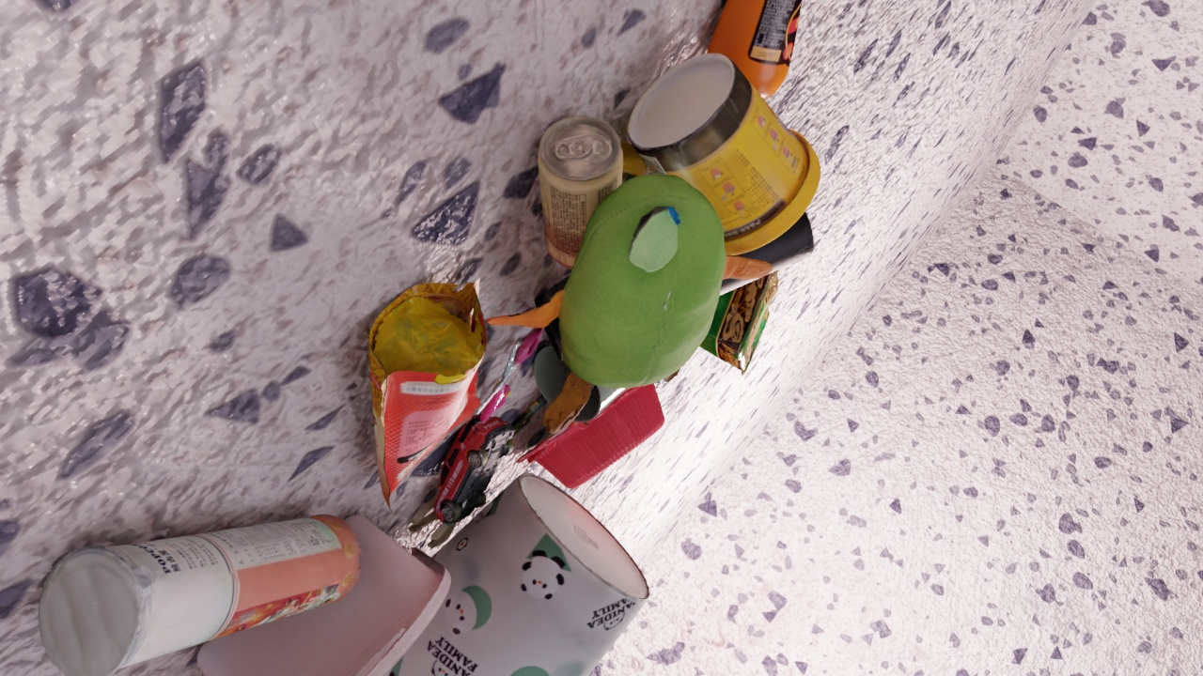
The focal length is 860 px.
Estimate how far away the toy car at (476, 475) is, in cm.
82.5
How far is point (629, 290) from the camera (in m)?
0.593
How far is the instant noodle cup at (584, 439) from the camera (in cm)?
96.4
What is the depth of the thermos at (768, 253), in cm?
74.5
